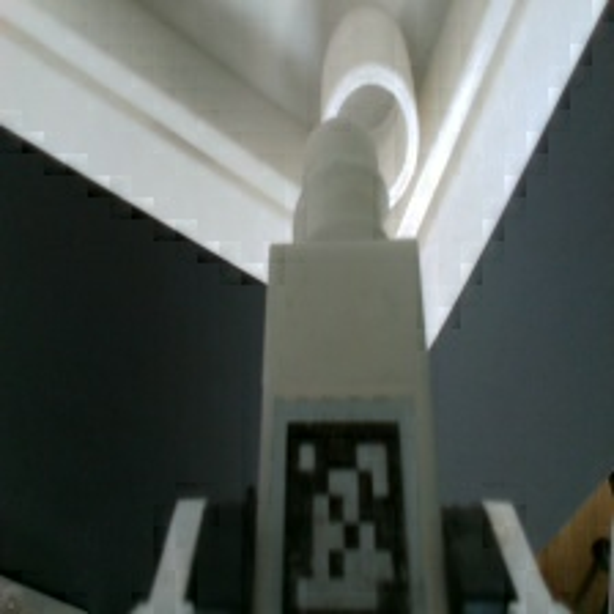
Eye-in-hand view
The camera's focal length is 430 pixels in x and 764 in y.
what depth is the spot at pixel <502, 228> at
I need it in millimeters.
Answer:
189 millimeters
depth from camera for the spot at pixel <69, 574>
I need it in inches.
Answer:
13.1 inches
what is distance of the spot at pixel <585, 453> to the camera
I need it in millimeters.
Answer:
243 millimeters
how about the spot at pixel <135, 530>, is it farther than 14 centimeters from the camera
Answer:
Yes
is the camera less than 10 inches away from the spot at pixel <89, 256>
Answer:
Yes
